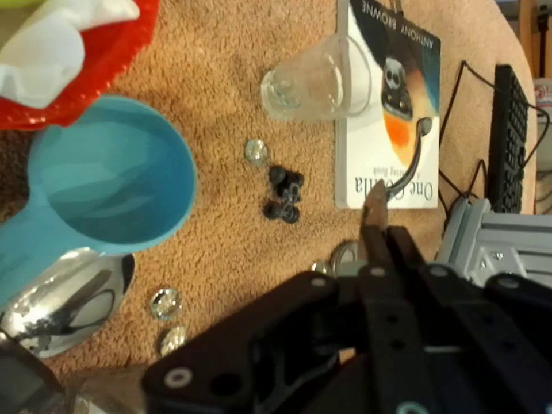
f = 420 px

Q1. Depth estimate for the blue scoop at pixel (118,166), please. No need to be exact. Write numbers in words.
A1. Twenty-two centimetres.

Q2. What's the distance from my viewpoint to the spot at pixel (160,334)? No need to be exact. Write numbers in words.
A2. Twenty-four centimetres.

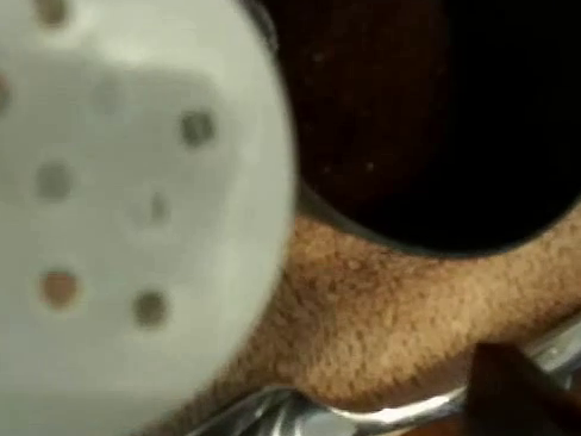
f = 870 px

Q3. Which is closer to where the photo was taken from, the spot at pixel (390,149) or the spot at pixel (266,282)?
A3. The spot at pixel (266,282).

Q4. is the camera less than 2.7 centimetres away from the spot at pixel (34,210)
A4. No.

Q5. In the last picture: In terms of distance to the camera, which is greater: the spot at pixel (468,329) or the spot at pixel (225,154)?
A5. The spot at pixel (468,329).

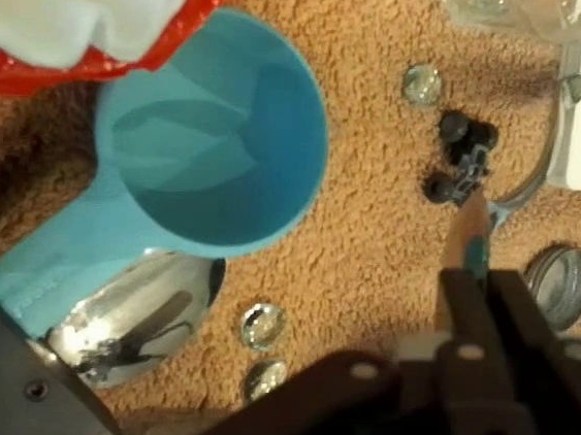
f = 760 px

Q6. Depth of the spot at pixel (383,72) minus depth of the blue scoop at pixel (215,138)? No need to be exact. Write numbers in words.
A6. Four centimetres.

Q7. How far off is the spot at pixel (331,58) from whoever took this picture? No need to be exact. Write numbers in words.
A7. Twenty-seven centimetres.

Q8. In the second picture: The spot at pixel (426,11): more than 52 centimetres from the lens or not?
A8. No.

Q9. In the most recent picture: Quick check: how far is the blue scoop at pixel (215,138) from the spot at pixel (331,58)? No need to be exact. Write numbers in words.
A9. Six centimetres.

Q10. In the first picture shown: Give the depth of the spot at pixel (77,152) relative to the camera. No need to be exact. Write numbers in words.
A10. Twenty centimetres.

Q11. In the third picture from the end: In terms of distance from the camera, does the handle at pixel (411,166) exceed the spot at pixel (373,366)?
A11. Yes.

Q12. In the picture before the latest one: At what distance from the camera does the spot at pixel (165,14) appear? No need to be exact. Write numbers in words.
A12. Six centimetres.

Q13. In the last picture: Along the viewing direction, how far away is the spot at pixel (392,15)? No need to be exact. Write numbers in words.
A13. Twenty-nine centimetres.

